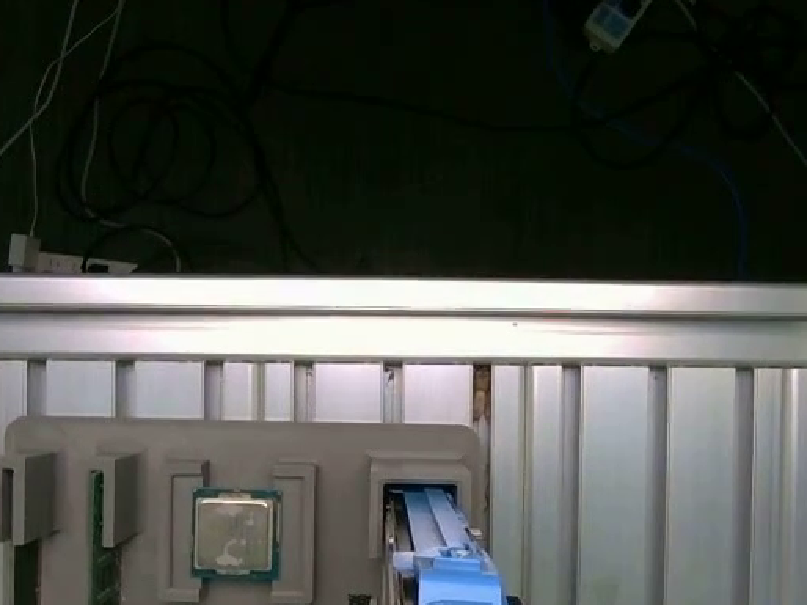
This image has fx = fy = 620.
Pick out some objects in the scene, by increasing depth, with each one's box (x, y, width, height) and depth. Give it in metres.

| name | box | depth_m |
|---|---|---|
| silver CPU chip | [193, 490, 85, 88] | 0.256 |
| white power adapter | [8, 233, 33, 39] | 1.068 |
| white power strip | [35, 251, 102, 24] | 1.091 |

